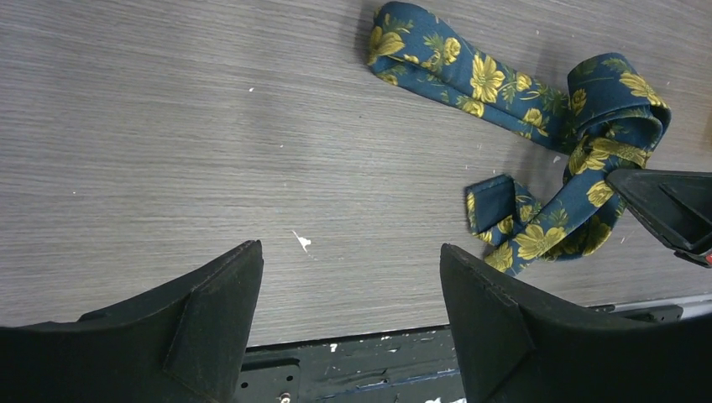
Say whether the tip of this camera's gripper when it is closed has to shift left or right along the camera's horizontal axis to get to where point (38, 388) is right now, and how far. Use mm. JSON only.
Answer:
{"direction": "left", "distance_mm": 40}

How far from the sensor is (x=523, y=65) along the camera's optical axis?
0.33 m

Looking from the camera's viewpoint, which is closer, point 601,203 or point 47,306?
point 47,306

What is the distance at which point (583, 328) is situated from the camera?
55 millimetres

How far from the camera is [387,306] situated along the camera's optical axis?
36.1 cm

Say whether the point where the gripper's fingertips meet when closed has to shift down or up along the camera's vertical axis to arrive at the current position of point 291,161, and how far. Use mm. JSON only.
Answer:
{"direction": "up", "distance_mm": 51}

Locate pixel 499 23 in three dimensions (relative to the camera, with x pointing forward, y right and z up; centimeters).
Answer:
(31.1, 12.4, 15.6)

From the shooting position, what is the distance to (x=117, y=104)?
231mm

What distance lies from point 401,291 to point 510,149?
0.18 meters

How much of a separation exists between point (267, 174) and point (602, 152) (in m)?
0.28

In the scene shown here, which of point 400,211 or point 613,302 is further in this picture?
point 613,302

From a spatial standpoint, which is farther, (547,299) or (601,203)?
(601,203)

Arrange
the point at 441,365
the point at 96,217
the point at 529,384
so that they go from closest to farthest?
1. the point at 529,384
2. the point at 96,217
3. the point at 441,365

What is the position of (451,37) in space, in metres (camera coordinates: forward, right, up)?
(0.270, 0.071, 0.124)

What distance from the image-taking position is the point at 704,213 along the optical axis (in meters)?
0.28

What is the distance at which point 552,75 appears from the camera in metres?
0.35

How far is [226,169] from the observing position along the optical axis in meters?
0.27

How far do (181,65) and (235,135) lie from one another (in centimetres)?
5.6

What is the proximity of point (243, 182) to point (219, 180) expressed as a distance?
17mm

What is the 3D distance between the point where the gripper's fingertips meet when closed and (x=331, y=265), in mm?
180

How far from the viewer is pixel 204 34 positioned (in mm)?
237

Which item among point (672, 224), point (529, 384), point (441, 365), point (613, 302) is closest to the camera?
point (529, 384)

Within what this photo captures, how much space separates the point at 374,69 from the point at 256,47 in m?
0.09

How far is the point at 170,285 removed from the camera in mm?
96

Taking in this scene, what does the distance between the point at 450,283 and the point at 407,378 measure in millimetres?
316

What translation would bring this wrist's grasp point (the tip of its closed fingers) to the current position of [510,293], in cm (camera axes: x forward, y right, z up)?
(-6.1, 4.0, -0.4)

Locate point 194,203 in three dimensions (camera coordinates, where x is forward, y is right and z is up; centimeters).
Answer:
(26.6, -11.9, 0.0)
